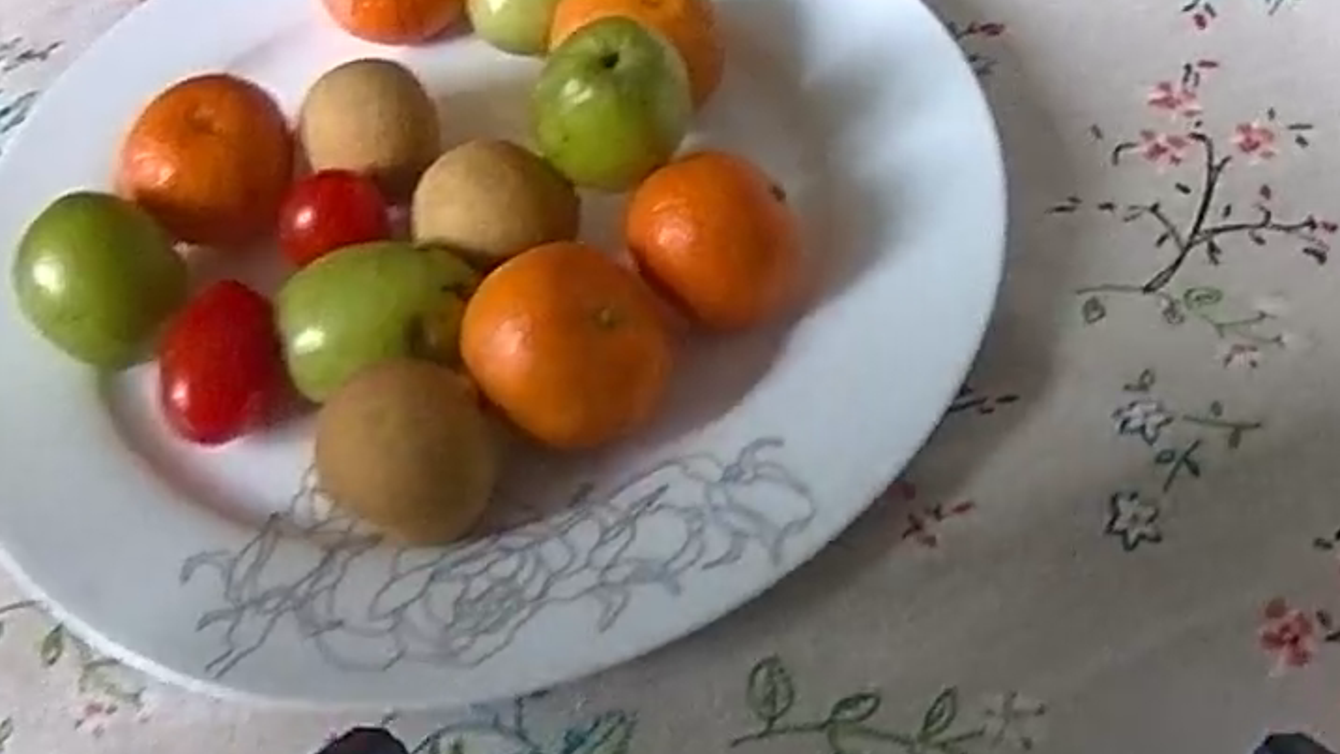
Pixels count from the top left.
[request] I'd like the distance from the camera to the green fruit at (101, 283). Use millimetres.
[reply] 215 mm
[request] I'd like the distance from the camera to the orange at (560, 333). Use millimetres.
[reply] 206 mm
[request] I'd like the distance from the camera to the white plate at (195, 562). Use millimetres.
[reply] 205 mm
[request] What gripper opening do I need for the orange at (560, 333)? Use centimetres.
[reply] 3.3 cm
